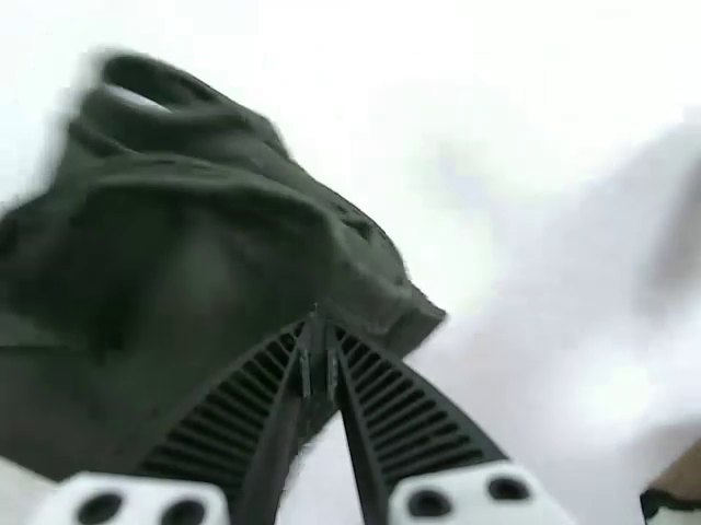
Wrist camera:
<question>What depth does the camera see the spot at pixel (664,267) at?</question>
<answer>Around 19.2 cm.</answer>
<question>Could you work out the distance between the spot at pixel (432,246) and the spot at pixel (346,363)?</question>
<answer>Around 9.3 cm.</answer>
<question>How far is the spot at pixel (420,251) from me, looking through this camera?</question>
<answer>Around 19.3 cm.</answer>
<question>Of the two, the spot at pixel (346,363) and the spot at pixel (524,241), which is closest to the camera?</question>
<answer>The spot at pixel (346,363).</answer>
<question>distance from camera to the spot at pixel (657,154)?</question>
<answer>Around 18.0 cm.</answer>
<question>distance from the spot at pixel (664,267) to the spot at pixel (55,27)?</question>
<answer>Around 24.1 cm.</answer>
